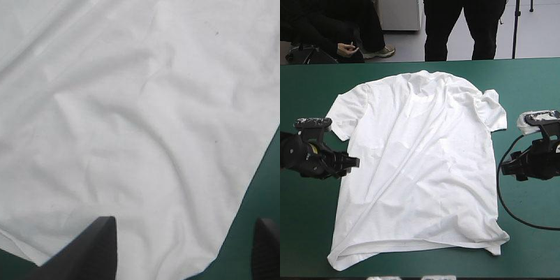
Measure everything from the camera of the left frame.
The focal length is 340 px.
Question: Is the pointing axis of your fingers within 33 mm of the shirt at 133,104? Answer in JSON.
Answer: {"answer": false}

Question: Tell me how much farther the gripper must advance to line up with the shirt at 133,104. (Unit: millimetres) Answer in JSON.
Answer: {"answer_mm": 232}

